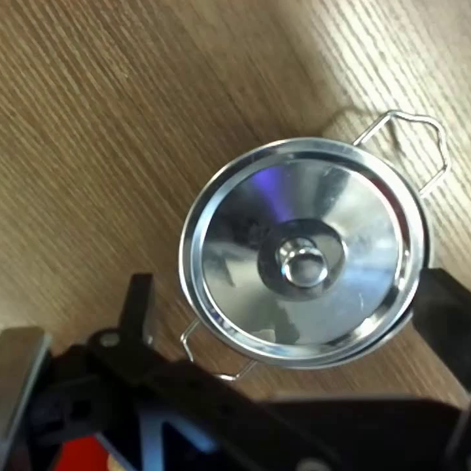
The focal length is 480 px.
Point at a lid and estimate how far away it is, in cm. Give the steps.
Pixel: (303, 244)
Opposite edges: (260, 360), (343, 143)
Span in pixels = √((343 - 260)² + (360 - 143)²) = 232 px
Actual span ≈ 10.8 cm
Depth = focal length · actual span / span in pixels = 480 · 10.8 / 232 = 22.3 cm
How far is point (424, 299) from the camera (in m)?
0.15
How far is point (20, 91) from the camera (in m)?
0.21
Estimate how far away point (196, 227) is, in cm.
22.0
